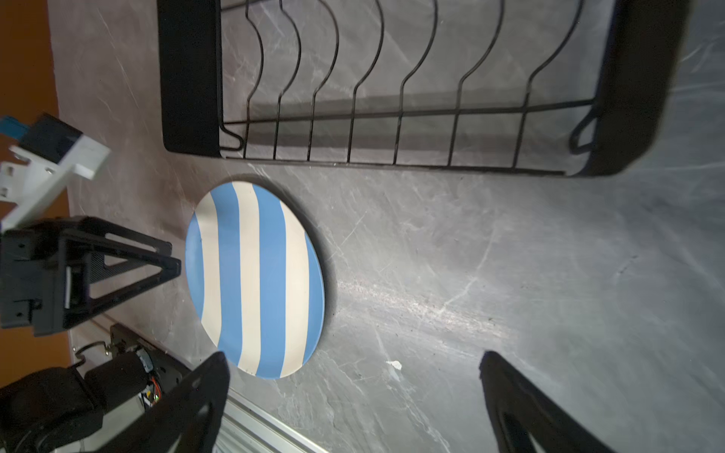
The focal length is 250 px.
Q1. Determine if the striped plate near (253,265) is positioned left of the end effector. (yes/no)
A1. yes

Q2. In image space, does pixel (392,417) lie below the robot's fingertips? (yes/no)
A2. yes

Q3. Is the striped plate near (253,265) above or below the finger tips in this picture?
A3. above

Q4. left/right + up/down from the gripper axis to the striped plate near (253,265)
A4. left by 11.6 cm / down by 8.0 cm

